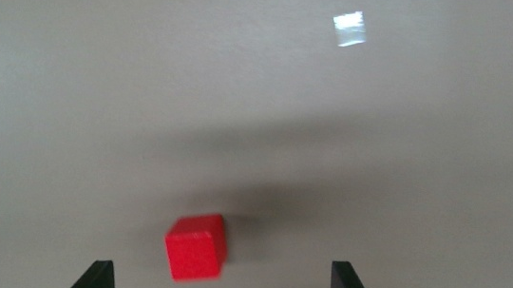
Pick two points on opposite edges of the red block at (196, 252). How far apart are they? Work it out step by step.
True span ≈ 6.1 cm
Opposite edges: (193, 217), (199, 278)
Span in the image = sqrt((199 - 193)^2 + (278 - 217)^2) = 61 px
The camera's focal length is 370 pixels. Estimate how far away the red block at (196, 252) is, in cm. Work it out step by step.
Depth = focal length * true span / span in the image = 370 * 6.1 / 61 = 37.0 cm
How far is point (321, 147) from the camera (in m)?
0.370
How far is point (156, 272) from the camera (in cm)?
41.0
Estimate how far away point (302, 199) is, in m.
0.380
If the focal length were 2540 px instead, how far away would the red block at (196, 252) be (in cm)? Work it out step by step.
Depth = focal length * true span / span in the image = 2540 * 6.1 / 61 = 254.0 cm
